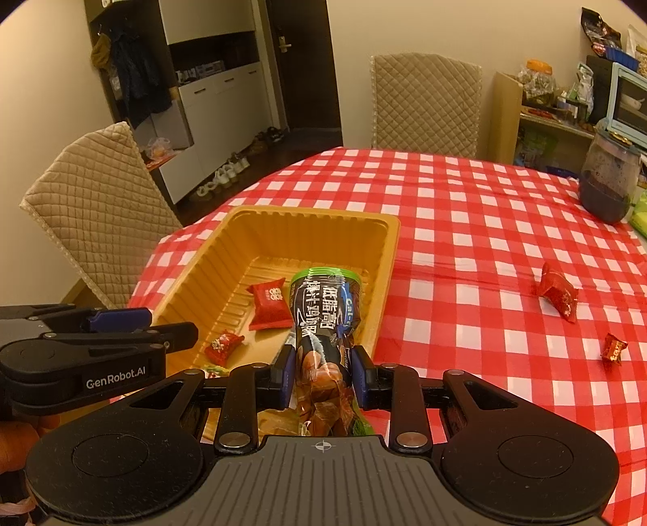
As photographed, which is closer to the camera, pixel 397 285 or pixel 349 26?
pixel 397 285

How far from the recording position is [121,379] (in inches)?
4.24

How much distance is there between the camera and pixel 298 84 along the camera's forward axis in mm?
2703

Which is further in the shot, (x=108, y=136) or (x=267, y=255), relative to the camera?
(x=108, y=136)

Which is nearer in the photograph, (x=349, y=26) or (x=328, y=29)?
(x=349, y=26)

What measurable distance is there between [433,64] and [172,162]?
5.848 feet

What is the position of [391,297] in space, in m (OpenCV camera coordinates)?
(0.075, 0.020, 0.326)

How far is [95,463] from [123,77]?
231.3cm

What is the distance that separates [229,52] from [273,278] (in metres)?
2.879

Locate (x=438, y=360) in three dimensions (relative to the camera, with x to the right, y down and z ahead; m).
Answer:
(0.110, 0.077, 0.266)

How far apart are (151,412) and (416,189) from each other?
0.503 metres

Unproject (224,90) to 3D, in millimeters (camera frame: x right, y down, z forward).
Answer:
(-843, -1617, 2115)

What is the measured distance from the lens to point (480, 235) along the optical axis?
38.5 centimetres

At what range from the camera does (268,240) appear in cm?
38.2

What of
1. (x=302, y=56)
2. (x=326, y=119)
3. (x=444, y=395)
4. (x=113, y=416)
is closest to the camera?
(x=113, y=416)

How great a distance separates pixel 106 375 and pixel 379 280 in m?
0.218

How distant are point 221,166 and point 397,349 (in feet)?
8.195

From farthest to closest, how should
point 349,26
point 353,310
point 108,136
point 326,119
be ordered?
point 326,119 → point 349,26 → point 108,136 → point 353,310

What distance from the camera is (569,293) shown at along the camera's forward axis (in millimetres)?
261

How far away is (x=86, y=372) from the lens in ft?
0.291

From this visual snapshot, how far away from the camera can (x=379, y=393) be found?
0.093m

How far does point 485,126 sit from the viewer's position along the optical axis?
1084mm

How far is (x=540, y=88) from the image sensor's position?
0.736 metres
